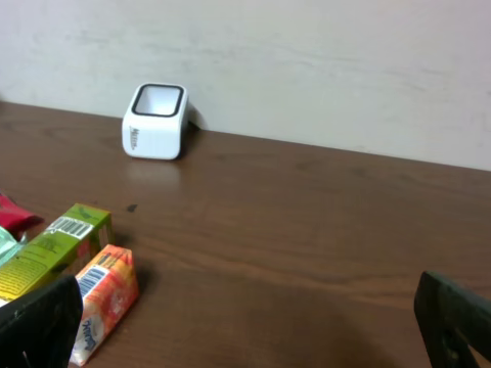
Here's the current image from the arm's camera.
Laterally, the orange carton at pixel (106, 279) lies away from the gripper tips by 0.100 m left.
The side offset from the fingertips to the white scanner works out to 0.132 m left.
To be level with the orange carton, the gripper must still advance 0.116 m.
Only counting the approach direction, the white scanner is forward of the fingertip plane by 0.404 m.
